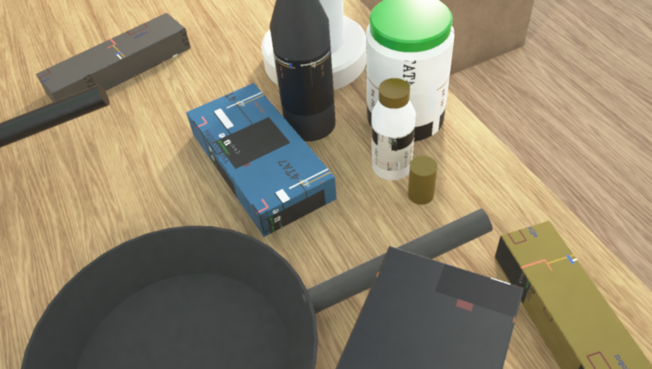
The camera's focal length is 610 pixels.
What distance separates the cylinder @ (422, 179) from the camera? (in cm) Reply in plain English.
Approximately 60 cm.
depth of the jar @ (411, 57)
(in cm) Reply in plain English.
59 cm.
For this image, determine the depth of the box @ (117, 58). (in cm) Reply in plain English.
It's 76 cm away.
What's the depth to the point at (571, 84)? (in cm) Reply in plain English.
The depth is 209 cm.
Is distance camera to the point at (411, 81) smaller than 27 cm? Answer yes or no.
no
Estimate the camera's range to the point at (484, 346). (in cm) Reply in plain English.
The point at (484, 346) sits about 22 cm away.
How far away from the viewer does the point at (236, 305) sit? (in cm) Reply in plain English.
About 56 cm from the camera.
